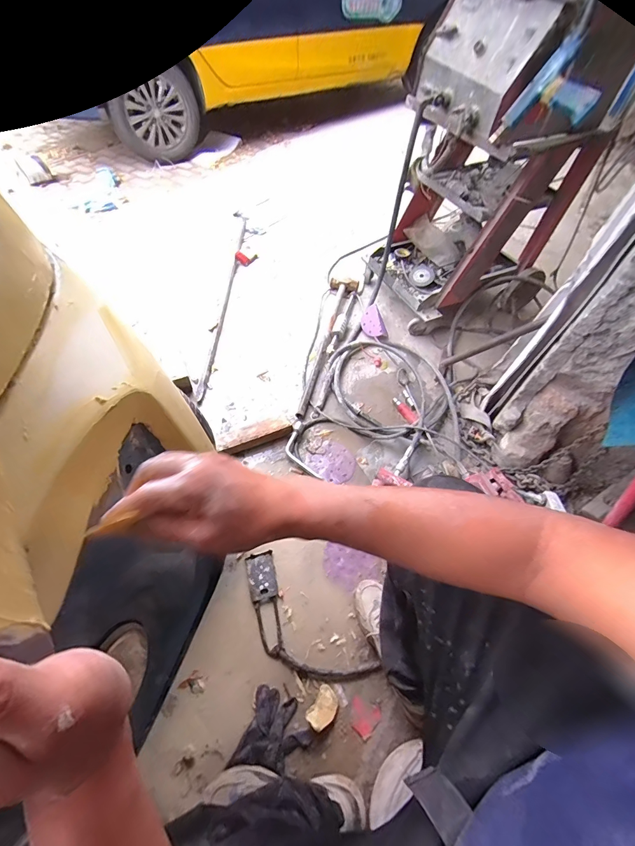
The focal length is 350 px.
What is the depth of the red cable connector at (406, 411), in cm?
114.2
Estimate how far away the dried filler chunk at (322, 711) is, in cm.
70.9
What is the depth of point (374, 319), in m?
1.32
